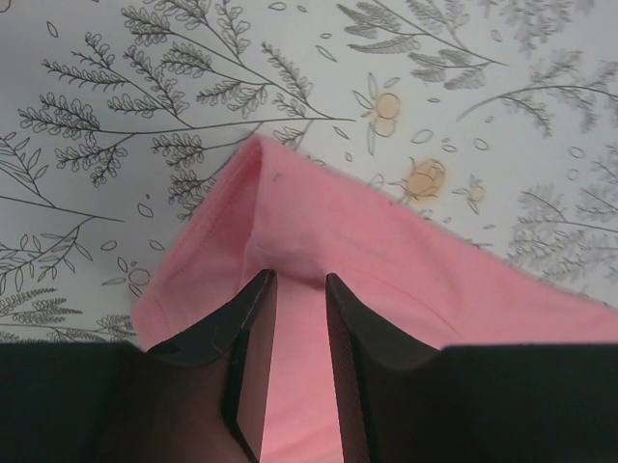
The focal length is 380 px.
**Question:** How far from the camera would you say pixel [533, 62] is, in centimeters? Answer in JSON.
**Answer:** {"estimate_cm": 16.3}

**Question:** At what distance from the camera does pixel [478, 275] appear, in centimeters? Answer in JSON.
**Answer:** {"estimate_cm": 19.4}

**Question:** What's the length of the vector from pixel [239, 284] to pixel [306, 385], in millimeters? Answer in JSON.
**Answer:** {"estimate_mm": 68}

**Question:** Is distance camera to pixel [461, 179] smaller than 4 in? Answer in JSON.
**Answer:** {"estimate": false}

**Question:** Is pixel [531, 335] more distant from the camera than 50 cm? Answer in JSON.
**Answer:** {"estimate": false}

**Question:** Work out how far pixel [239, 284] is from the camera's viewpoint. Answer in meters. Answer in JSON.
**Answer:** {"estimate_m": 0.164}

